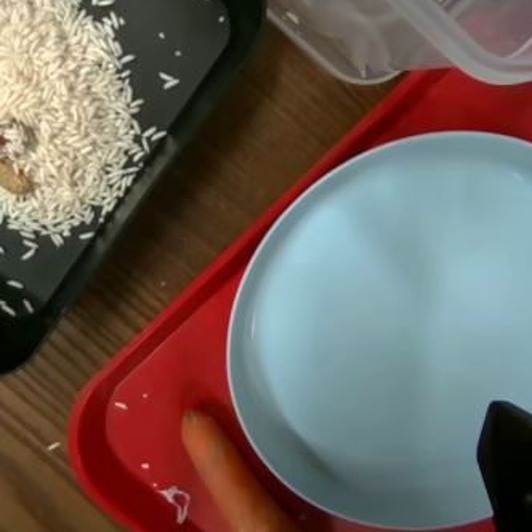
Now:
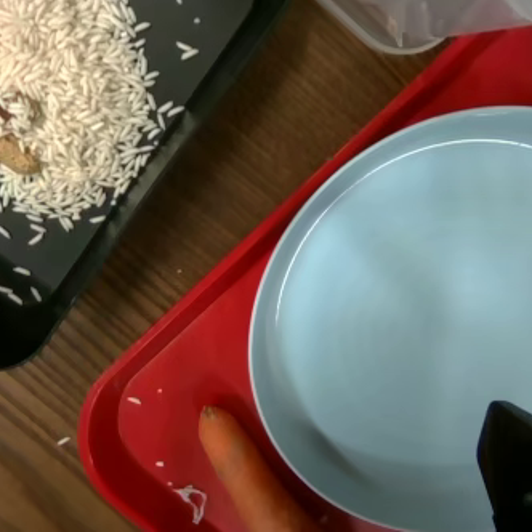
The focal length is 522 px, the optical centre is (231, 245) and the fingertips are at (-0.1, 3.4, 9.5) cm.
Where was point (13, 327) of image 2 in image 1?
[6, 337]
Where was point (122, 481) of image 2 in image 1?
[110, 482]
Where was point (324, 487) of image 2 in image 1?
[301, 486]
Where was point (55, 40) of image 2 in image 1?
[47, 72]
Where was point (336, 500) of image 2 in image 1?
[313, 499]
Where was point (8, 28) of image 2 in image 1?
[5, 60]
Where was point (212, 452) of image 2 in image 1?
[194, 454]
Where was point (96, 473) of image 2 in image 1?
[85, 475]
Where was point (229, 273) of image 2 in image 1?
[208, 285]
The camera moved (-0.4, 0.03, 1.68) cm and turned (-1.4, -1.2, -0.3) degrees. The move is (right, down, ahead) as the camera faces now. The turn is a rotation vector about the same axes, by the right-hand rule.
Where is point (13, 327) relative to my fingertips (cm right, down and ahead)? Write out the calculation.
Match in image 1: (6, 337)
Lens distortion: small
Without the rotation = (6, 337) rotated by (1.4, 1.2, 0.3) degrees = (19, 322)
Parallax in x = 19 − 13 = 6 px, too small to triangulate
Depth by eye ≈ 21.4 cm
Right of the camera = (x − centre x) × depth ÷ focal length = (13 − 231) × 21.4 ÷ 522 = -8.9 cm
Down from the camera = (y − centre y) × depth ÷ focal length = (327 − 245) × 21.4 ÷ 522 = 3.4 cm
Offset = (right, down, depth) − fingertips = (-8.9, 3.4, 21.4) − (-0.1, 3.4, 9.5) = (-8.8, 0.0, 11.9) cm
Between the fingers? no
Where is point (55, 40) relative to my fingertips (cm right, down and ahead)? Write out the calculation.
Match in image 1: (47, 72)
Lens distortion: small
Without the rotation = (47, 72) rotated by (1.4, 1.2, 0.3) degrees = (59, 58)
Parallax in y = 58 − 40 = 18 px
Pixels from centre = 58 − 245 = -187 px
Depth = (focal length × move down − pixels from centre × move ahead) ÷ parallax = (522 × 0.03 − (-187) × 1.68) ÷ 18 = (15.66 − (-314.16)) ÷ 18 = 329.82 ÷ 18 = 18.3 cm
Right of the camera = (x − centre x) × depth ÷ focal length = (55 − 231) × 18.3 ÷ 522 = -6.2 cm
Down from the camera = (y − centre y) × depth ÷ focal length = (40 − 245) × 18.3 ÷ 522 = -7.2 cm
Offset = (right, down, depth) − fingertips = (-6.2, -7.2, 18.3) − (-0.1, 3.4, 9.5) = (-6.1, -10.6, 8.8) cm
Between the fingers? no
